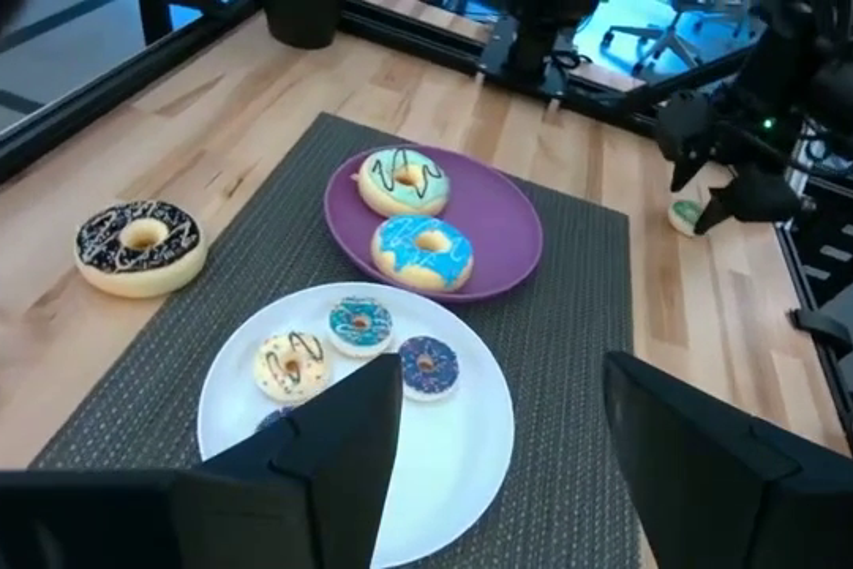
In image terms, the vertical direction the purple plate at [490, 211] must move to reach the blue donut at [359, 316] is down.
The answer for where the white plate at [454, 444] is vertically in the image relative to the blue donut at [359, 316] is down.
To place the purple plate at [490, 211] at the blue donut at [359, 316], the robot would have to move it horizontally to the left in the image.
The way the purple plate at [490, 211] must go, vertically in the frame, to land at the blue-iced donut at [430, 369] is down.
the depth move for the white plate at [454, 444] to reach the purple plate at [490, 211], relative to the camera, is farther
